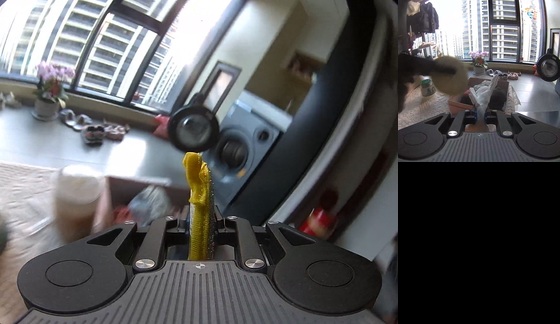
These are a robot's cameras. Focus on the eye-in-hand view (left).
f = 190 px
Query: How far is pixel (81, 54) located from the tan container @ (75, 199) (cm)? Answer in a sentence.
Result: The direct distance between pixel (81, 54) and the tan container @ (75, 199) works out to 194 cm.
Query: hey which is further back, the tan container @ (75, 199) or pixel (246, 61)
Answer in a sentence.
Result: Of the tan container @ (75, 199) and pixel (246, 61), the more distant from the viewpoint is pixel (246, 61).
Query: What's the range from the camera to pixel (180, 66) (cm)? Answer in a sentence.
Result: As far as I can tell, pixel (180, 66) is 212 cm from the camera.
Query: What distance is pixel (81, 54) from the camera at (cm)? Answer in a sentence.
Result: Relative to the camera, pixel (81, 54) sits at a depth of 135 cm.
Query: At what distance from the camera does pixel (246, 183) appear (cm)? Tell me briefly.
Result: From the lens, pixel (246, 183) is about 151 cm away.
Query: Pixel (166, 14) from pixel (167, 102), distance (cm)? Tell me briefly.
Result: Going straight from pixel (166, 14) to pixel (167, 102) covers 117 cm.
